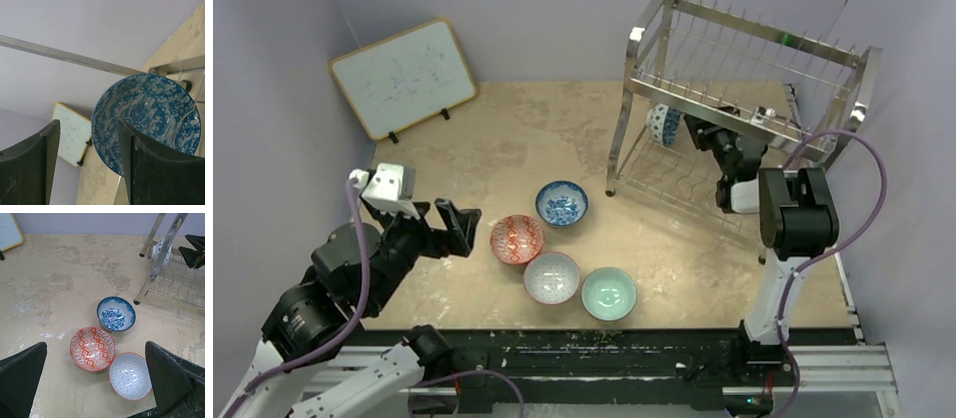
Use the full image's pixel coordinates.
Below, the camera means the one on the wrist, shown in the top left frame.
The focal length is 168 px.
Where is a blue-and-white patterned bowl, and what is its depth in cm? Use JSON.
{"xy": [151, 115], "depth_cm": 22.4}
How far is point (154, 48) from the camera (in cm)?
38.7
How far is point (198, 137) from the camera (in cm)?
17.7
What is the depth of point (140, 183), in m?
0.082
